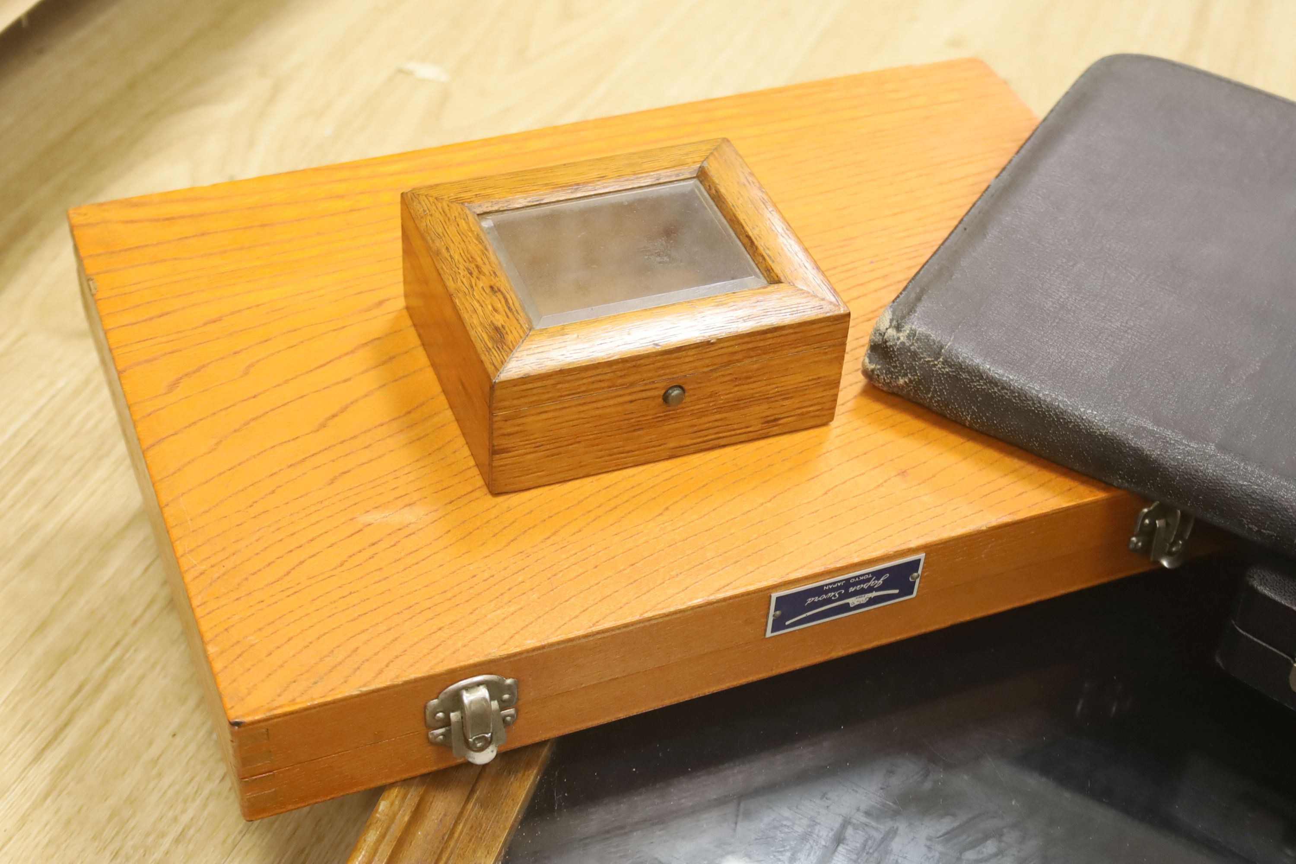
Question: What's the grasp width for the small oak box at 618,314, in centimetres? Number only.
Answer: 10.1

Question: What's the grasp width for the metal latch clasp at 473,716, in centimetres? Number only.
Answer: 3.1

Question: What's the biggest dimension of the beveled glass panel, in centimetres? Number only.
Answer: 7.8

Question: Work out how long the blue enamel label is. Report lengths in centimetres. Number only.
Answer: 5.3

